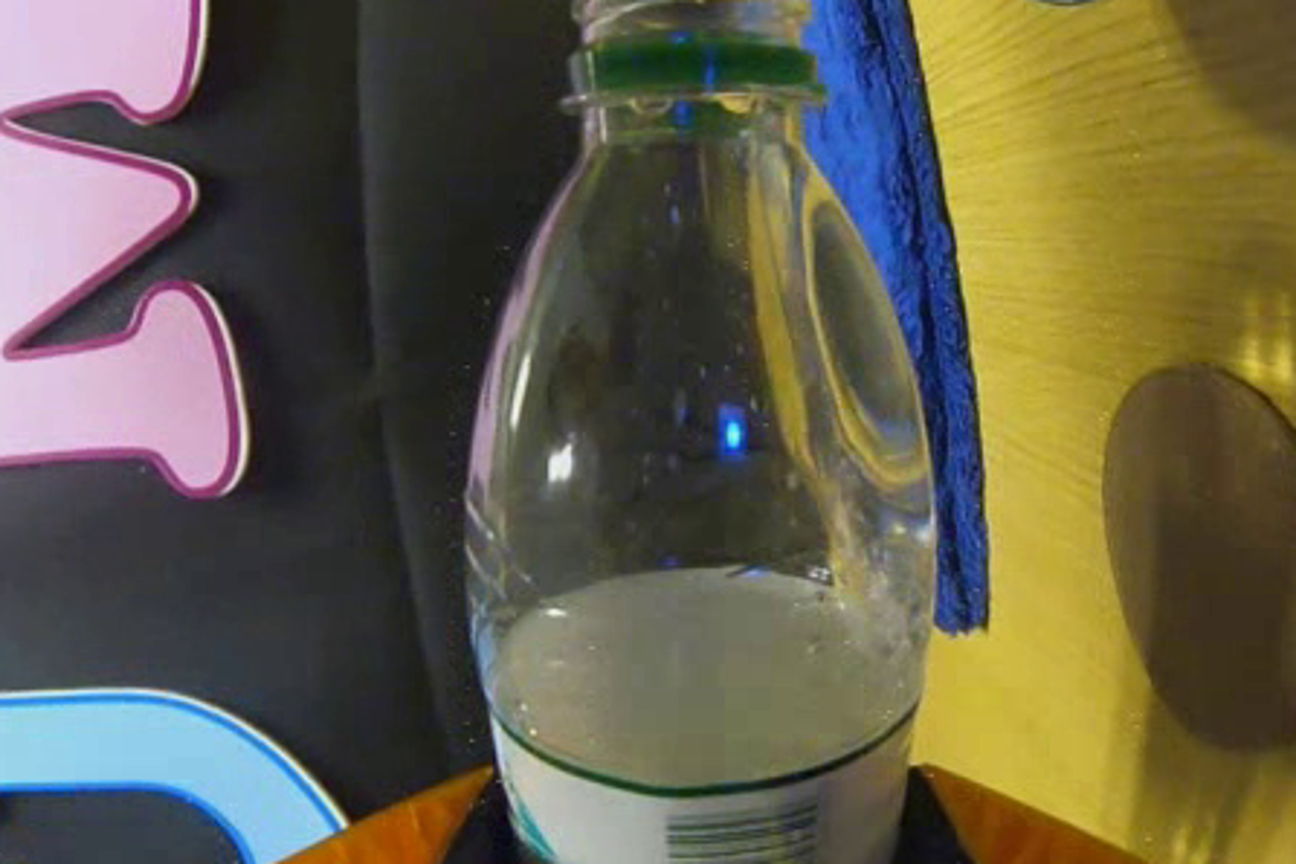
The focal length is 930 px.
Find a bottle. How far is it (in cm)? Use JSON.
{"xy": [697, 537], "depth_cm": 9.6}
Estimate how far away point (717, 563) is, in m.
0.10
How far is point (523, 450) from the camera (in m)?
0.10
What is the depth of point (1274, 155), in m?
0.12
